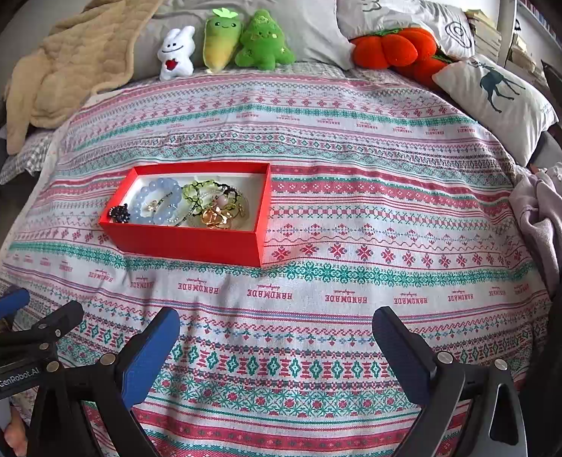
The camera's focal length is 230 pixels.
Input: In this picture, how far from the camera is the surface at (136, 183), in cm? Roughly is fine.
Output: 25 cm
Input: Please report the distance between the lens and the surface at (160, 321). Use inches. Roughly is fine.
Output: 3 in
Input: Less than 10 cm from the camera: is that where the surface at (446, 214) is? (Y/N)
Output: N
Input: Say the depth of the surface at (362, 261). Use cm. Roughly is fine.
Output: 22 cm
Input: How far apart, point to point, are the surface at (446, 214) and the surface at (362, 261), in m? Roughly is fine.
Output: 0.16 m
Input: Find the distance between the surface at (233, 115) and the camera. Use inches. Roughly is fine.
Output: 15 in
